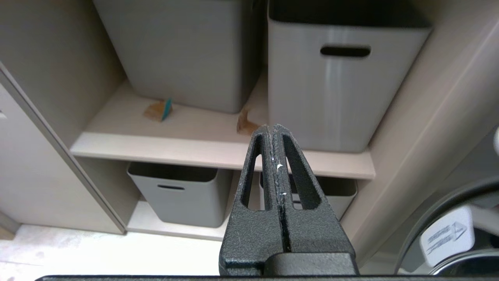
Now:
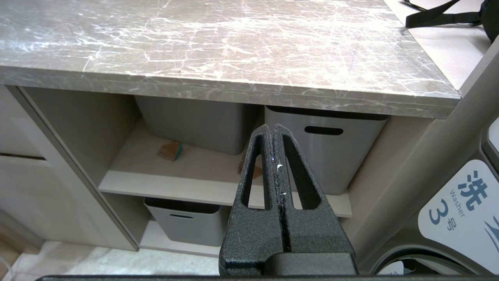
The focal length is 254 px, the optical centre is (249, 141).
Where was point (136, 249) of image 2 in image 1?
[123, 233]
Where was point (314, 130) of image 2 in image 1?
[333, 51]
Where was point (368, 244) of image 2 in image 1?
[396, 210]
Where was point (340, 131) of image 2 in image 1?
[367, 51]
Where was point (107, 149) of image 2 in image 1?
[82, 106]
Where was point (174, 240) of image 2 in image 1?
[166, 221]
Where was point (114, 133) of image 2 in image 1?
[90, 89]
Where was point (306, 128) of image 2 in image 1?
[322, 50]
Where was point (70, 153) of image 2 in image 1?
[28, 100]
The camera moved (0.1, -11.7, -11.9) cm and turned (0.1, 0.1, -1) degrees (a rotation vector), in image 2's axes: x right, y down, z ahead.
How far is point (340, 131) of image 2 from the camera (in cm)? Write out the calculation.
Match in image 1: (367, 51)
Lens distortion: small
Corrected for the turn = (367, 51) rotated by (-0.1, -0.1, 1) degrees = (368, 54)
Parallax in y = 54 − 131 = -77 px
Pixels from centre = 54 − 141 = -87 px
Depth = (focal length × move down − pixels from centre × move ahead) ÷ parallax = (254 × (-11.7) − (-87) × (-11.9)) ÷ (-77) = (-2971.8 − 1035.3) ÷ (-77) = -4007.1 ÷ (-77) = 52.0 cm
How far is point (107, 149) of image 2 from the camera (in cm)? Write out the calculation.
Match in image 1: (82, 106)
Lens distortion: small
Corrected for the turn = (82, 106) rotated by (-0.1, -0.1, 1) degrees = (82, 103)
Parallax in y = 103 − 149 = -46 px
Pixels from centre = 103 − 141 = -38 px
Depth = (focal length × move down − pixels from centre × move ahead) ÷ parallax = (254 × (-11.7) − (-38) × (-11.9)) ÷ (-46) = (-2971.8 − 452.2) ÷ (-46) = -3424 ÷ (-46) = 74.4 cm
